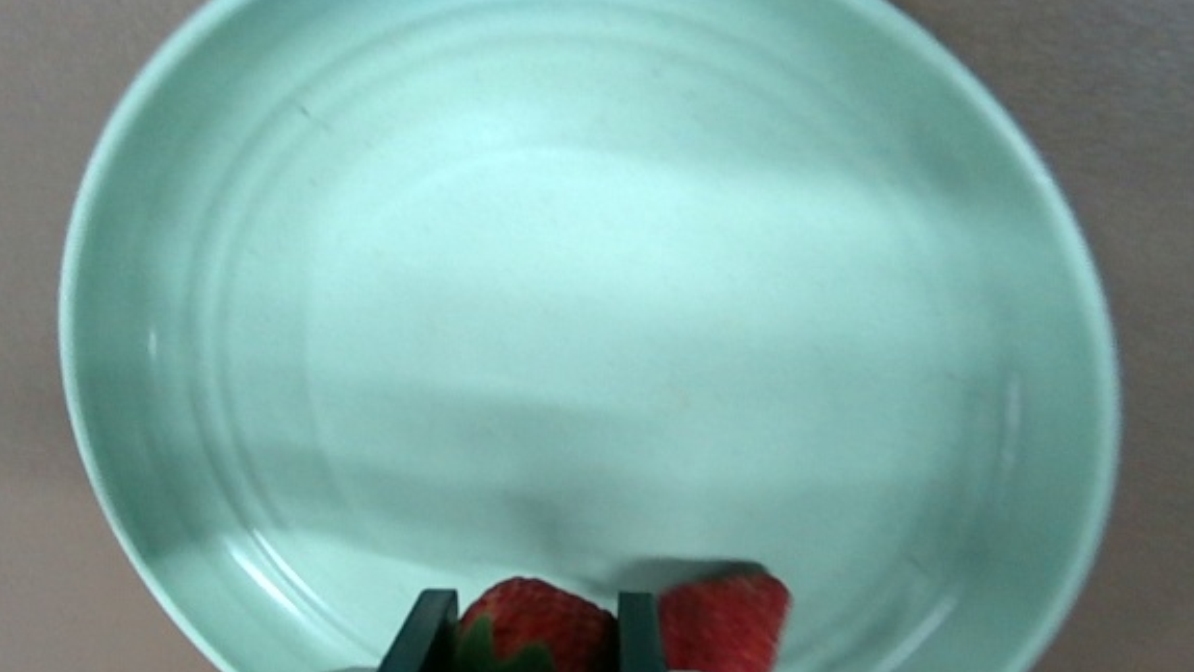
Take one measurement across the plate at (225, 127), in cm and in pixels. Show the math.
True span ≈ 18.4 cm
Opposite edges: (63, 276), (1113, 353)
Apparent span = sqrt((1113 - 63)^2 + (353 - 276)^2) = 1053 px
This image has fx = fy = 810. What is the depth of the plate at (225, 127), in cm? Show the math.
Depth = focal length * true span / apparent span = 810 * 18.4 / 1053 = 14.2 cm
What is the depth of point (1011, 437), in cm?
14.6
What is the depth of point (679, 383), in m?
0.166
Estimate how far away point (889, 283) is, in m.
0.147
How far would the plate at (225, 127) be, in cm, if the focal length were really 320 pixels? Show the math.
Depth = focal length * true span / apparent span = 320 * 18.4 / 1053 = 5.6 cm
